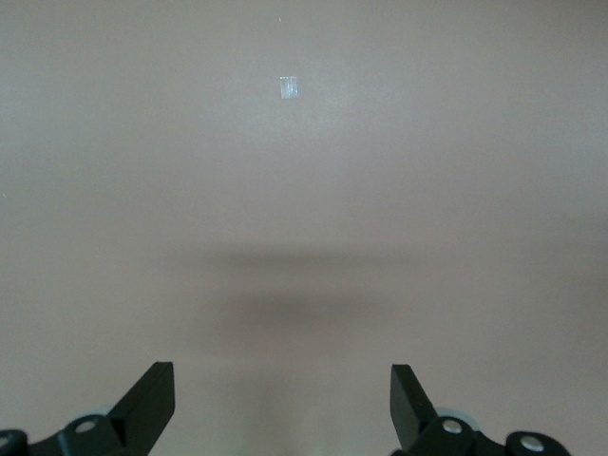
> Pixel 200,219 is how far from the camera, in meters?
approx. 0.58 m
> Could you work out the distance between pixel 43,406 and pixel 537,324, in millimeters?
approx. 873 mm
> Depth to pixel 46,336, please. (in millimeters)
approx. 627 mm
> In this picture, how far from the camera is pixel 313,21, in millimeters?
approx. 517 mm
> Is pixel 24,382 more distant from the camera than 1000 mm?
no
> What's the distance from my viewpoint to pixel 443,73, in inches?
approx. 21 in
